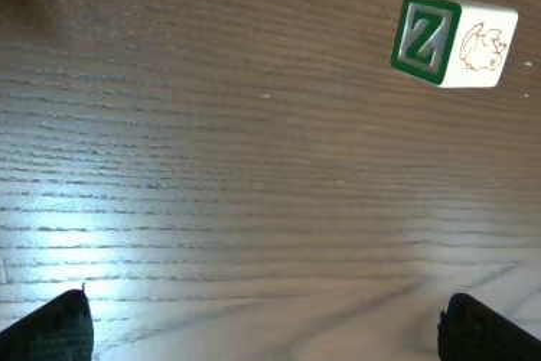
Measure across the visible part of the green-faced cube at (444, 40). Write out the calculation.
Actual size ≈ 4.1 cm
Opposite edges: (398, 31), (507, 53)
Size in pixels = √((507 - 398)² + (53 - 31)²) = 111 px
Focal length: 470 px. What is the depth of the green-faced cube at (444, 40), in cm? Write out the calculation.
Depth = focal length × actual size / size in pixels = 470 × 4.1 / 111 = 17.4 cm
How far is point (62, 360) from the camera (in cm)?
8.3
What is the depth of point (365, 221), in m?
0.23
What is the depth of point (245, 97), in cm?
17.1
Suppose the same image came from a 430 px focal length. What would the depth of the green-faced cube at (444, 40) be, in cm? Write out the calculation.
Depth = focal length × actual size / size in pixels = 430 × 4.1 / 111 = 15.9 cm
